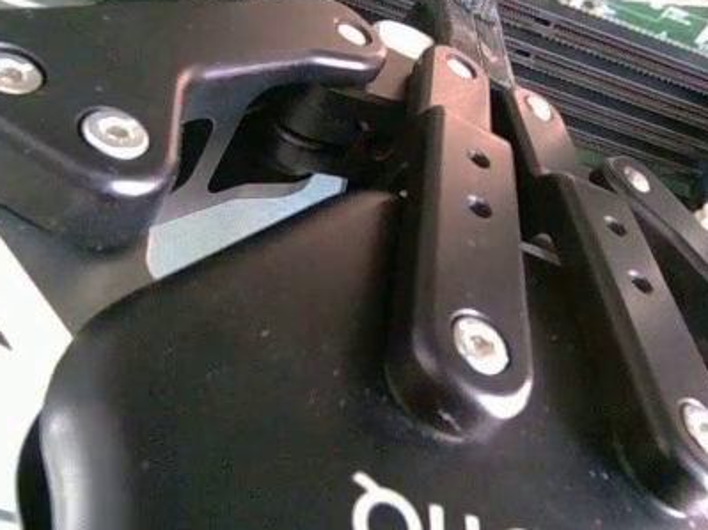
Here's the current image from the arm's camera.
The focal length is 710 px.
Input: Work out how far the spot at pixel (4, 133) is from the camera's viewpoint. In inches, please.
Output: Approximately 2.8 inches
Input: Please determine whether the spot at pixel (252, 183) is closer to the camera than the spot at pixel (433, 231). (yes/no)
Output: No
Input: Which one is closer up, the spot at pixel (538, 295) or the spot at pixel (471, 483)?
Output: The spot at pixel (471, 483)
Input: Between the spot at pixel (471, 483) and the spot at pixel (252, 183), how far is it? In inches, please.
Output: Approximately 2.6 inches
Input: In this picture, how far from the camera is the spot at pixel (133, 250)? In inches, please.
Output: Approximately 3.1 inches
